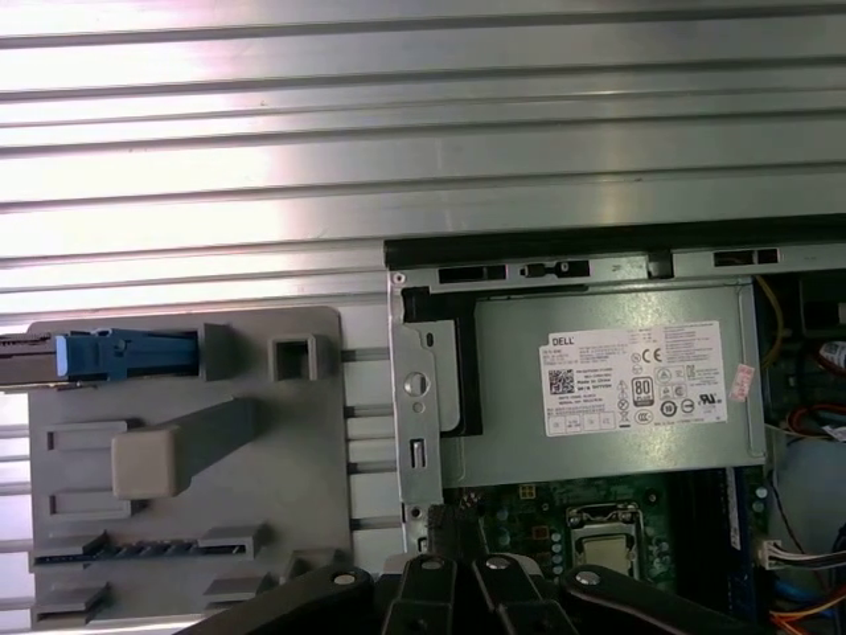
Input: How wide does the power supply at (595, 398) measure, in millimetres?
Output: My estimate is 77 mm.
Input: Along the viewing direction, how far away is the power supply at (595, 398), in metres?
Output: Maybe 0.216 m.
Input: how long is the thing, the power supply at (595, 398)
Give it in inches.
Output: Estimated 4.3 in.
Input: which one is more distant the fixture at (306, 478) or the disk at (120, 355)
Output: The fixture is further.
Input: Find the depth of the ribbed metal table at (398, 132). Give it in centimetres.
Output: 37.8 cm or so.
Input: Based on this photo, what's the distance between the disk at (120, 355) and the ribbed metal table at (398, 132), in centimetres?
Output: Looks like 23.8 cm.
